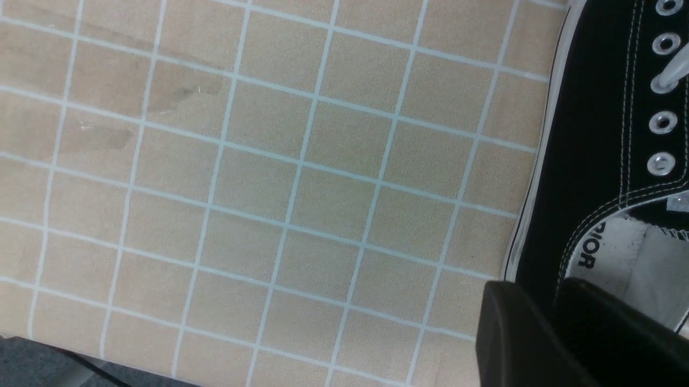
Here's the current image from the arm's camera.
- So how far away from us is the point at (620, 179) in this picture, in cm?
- 21.6 cm.
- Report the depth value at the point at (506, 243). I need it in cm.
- 29.2 cm.
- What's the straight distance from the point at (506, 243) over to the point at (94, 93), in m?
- 0.266 m.
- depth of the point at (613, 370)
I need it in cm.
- 9.1 cm.
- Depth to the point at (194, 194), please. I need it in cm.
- 30.3 cm.
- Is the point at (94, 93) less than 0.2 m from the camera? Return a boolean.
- False
